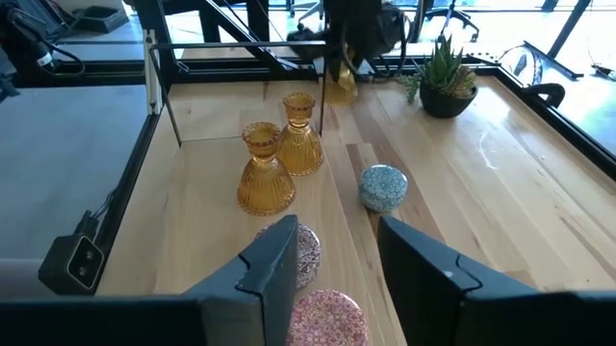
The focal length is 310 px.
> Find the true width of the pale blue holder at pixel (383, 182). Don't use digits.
Six centimetres.
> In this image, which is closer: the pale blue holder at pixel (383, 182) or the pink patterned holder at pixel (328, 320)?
The pink patterned holder.
